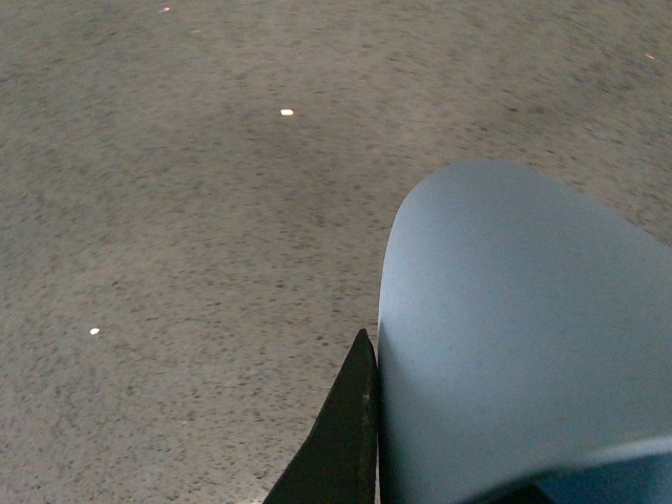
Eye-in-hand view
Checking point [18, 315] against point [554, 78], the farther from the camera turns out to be point [18, 315].
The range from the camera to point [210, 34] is 10.4 in.
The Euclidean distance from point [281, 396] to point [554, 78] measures 9.9 in.
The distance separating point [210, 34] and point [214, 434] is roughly 10.1 in.
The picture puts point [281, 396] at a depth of 10.4 in.
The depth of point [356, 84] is 10.1 in.
